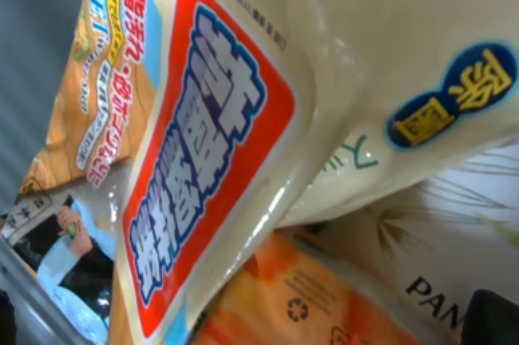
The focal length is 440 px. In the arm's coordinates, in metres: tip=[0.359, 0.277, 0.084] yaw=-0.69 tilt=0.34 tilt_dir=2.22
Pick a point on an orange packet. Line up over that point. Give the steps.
Orange packet: pixel (321, 334)
Where the gripper would land: (229, 308)
Error right in the image ≈ 0.020 m
Error up in the image ≈ -0.003 m
Image right, in the arm's axes = (cos(yaw), sin(yaw)) = (cos(-0.69), sin(-0.69)) = (0.771, -0.637)
Image up, in the arm's axes = (-sin(yaw), cos(yaw)) = (0.637, 0.771)
Move = error right * image right + error up * image up = 0.020 * (0.771, -0.637) + (-0.003) * (0.637, 0.771) = (0.014, -0.015) m
New position = tip + move = (0.359, 0.277) + (0.014, -0.015) = (0.373, 0.262) m
Distance to move = sqrt(0.014^2 + (-0.015)^2) = 0.021 m
Lined up to begin with (within 0.02 m)? 0.021 >= 0.02, so no
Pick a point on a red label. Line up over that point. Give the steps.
Red label: pixel (217, 174)
Where the gripper would land: (229, 308)
Error right in the image ≈ -0.003 m
Error up in the image ≈ 0.031 m
Image right, in the arm's axes = (cos(yaw), sin(yaw)) = (cos(-0.69), sin(-0.69)) = (0.771, -0.637)
Image up, in the arm's axes = (-sin(yaw), cos(yaw)) = (0.637, 0.771)
Move = error right * image right + error up * image up = -0.003 * (0.771, -0.637) + 0.031 * (0.637, 0.771) = (0.017, 0.026) m
New position = tip + move = (0.359, 0.277) + (0.017, 0.026) = (0.376, 0.303) m
Distance to move = sqrt(0.017^2 + 0.026^2) = 0.031 m
Lined up to begin with (within 0.02 m)? 0.031 >= 0.02, so no
